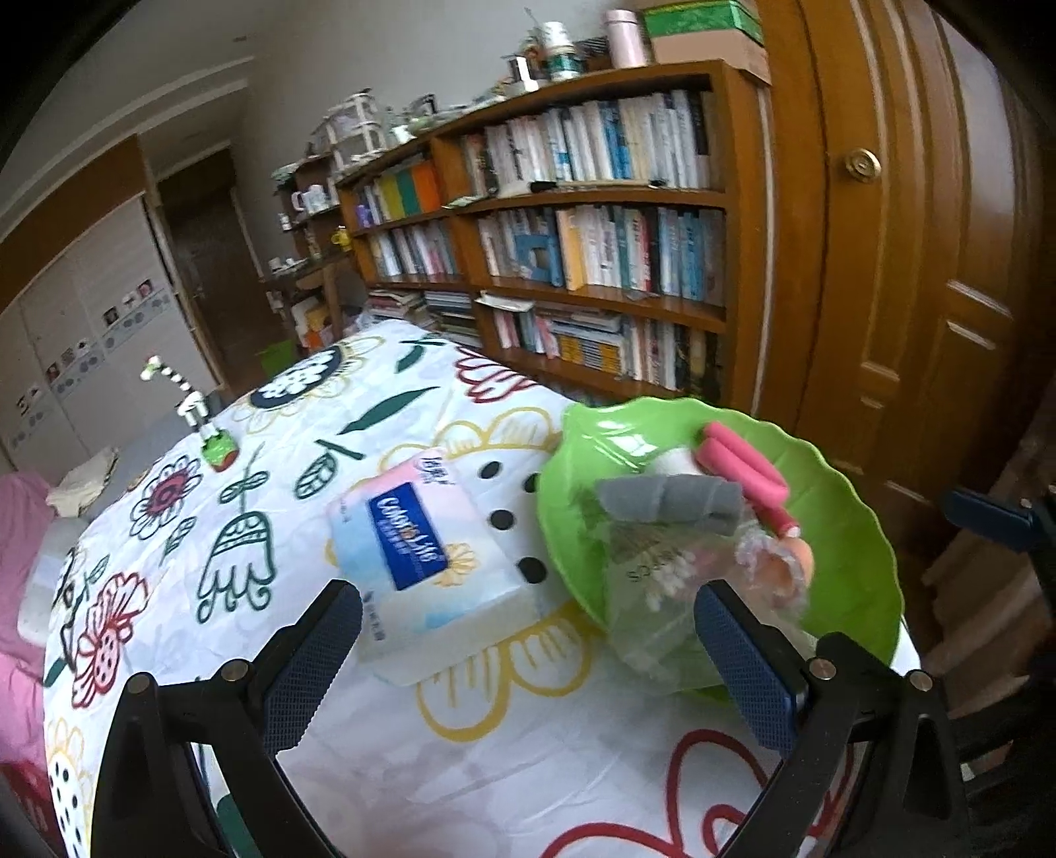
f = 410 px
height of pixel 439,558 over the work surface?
It's 0.051 meters up.
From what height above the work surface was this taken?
It's 0.213 meters up.
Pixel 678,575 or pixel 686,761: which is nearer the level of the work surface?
Pixel 686,761 is lower.
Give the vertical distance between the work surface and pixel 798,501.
Its height is 0.021 meters.
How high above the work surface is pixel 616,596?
It's 0.049 meters up.
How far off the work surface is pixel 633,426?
Its height is 0.035 meters.
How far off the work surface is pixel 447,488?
It's 0.048 meters up.
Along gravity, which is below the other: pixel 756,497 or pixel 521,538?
It's pixel 521,538.
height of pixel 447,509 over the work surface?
It's 0.049 meters up.
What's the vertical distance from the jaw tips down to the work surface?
The tips are 0.098 meters up.
